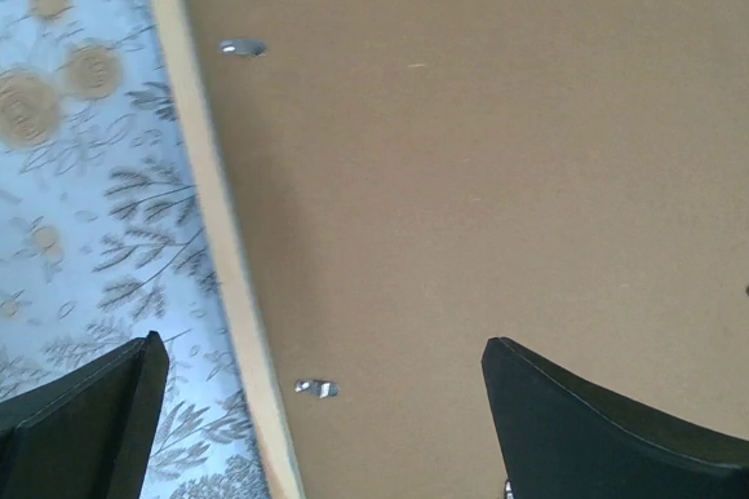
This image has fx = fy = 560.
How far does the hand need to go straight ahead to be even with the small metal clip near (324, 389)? ~2.5in.
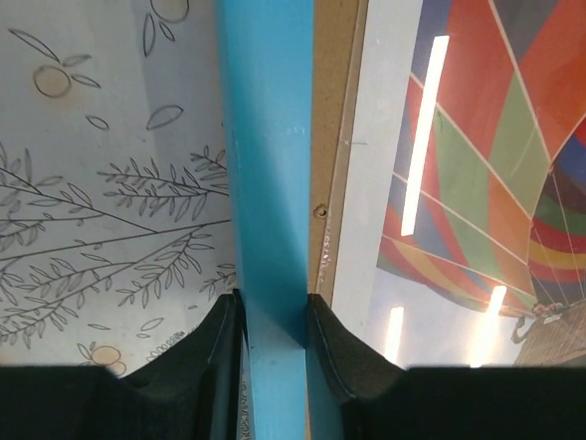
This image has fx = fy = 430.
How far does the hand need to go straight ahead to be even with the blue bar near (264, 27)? ~0.5in.
